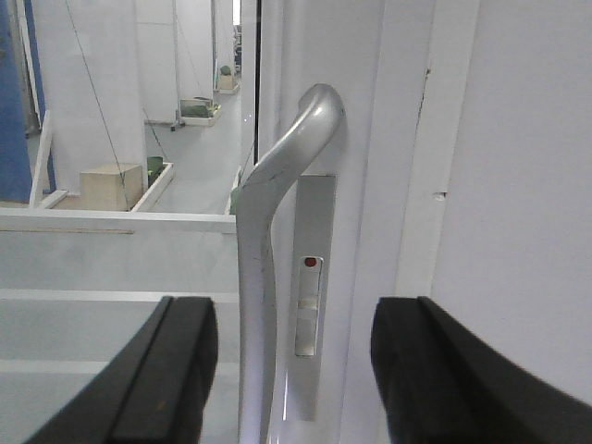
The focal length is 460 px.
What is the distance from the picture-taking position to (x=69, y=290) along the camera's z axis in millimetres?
364

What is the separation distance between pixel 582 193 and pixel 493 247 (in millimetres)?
75

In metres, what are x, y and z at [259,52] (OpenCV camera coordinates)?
(-0.025, -0.116, 0.346)

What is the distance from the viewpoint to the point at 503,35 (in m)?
0.301

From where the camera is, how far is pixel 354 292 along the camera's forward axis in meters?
0.361

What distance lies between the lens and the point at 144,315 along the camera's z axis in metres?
0.374

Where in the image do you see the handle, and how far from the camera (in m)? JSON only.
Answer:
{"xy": [265, 240], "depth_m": 0.283}

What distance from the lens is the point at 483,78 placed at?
12.39 inches

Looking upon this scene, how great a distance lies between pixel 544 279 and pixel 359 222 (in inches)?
6.65

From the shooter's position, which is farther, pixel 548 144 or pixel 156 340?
pixel 548 144

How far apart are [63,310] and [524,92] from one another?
384 millimetres

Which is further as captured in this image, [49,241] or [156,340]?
[49,241]

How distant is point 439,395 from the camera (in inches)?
3.05

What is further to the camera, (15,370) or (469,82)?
(15,370)

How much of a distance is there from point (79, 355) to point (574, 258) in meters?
0.418

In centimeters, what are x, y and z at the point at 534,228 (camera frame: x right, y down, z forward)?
(19.1, 1.8, 36.1)

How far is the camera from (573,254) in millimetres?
371

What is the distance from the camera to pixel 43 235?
349 mm
